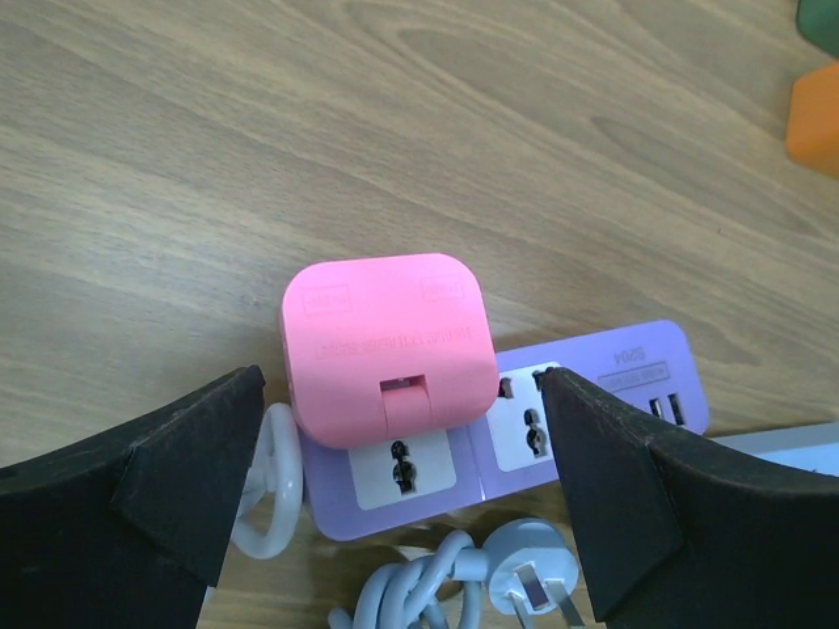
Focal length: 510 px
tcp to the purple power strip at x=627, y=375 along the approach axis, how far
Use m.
0.026
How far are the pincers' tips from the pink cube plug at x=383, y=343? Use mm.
13
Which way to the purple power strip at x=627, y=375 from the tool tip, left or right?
right
